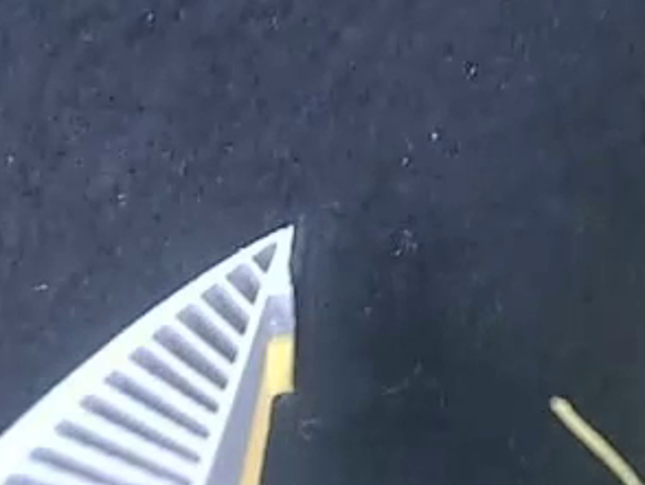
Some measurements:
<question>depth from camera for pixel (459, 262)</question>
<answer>16.6 centimetres</answer>
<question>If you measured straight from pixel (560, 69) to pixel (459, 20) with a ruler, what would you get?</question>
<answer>2.0 centimetres</answer>
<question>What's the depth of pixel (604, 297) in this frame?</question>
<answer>17.0 centimetres</answer>
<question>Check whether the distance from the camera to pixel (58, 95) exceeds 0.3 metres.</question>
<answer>no</answer>
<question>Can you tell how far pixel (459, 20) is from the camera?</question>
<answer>16.4 centimetres</answer>
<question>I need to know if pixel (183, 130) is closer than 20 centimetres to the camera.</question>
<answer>yes</answer>
